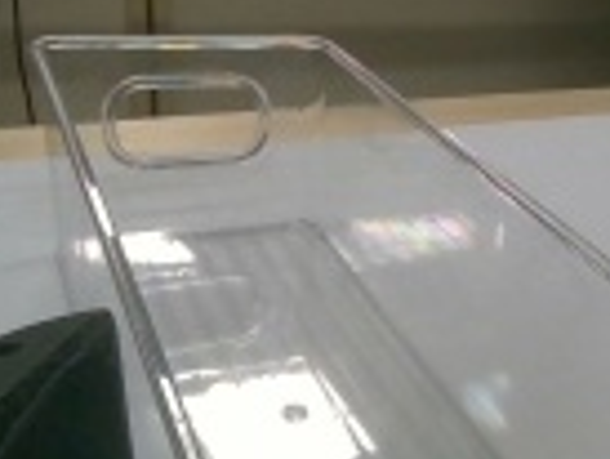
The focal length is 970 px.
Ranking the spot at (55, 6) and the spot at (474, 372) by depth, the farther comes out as the spot at (55, 6).
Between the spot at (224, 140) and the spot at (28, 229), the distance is 7.9 cm.
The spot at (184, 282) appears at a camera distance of 33.9 cm.
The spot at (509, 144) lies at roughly 47.7 cm from the camera.
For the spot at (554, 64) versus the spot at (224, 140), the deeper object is the spot at (554, 64).
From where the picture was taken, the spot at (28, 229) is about 37.7 cm away.
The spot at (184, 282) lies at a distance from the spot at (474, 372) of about 11.5 cm.
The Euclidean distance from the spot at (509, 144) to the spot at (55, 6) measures 118.5 cm.
